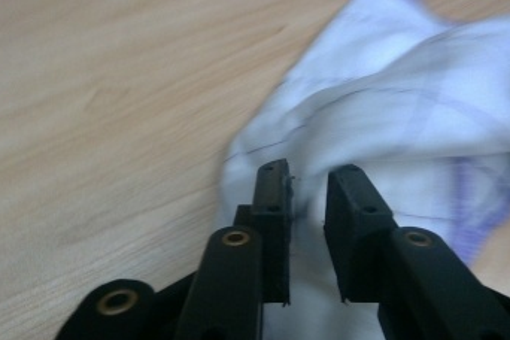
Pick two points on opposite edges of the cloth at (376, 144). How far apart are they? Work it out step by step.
True size ≈ 12.0 cm
Edge pixels: (291, 69), (483, 239)
Size in the image = √((483 − 291)² + (239 − 69)²) = 256 px
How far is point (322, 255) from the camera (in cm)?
10.2
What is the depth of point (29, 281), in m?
0.119
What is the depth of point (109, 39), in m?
0.170
